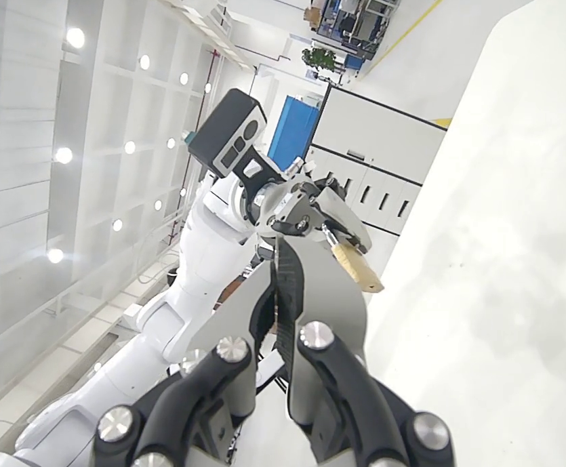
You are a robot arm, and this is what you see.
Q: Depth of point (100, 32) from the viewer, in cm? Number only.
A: 378.7
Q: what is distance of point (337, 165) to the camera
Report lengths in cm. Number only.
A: 235.5
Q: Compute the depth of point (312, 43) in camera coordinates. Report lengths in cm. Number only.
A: 607.1
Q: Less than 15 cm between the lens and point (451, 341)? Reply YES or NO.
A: NO
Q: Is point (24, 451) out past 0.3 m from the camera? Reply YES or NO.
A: YES
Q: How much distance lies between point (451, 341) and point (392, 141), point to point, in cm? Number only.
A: 213.9
